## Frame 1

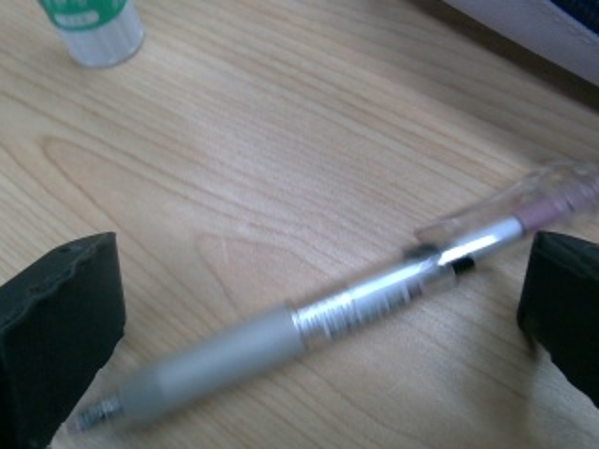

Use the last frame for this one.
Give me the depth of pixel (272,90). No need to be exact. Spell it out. Thirteen centimetres.
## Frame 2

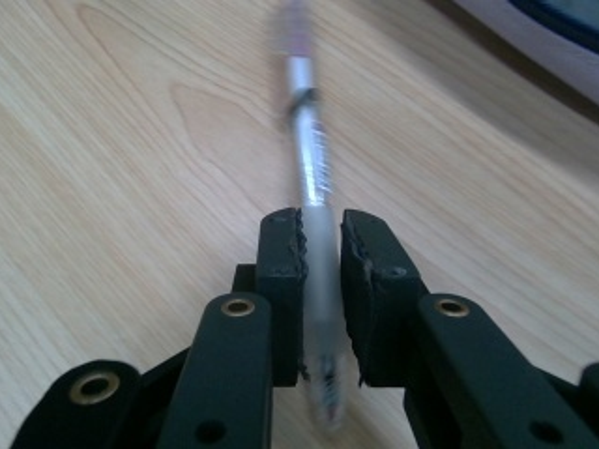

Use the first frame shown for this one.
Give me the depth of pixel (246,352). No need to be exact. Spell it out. Nine centimetres.
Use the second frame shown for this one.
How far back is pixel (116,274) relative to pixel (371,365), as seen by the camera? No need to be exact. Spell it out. Three centimetres.
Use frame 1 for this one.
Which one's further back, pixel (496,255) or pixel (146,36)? Pixel (146,36).
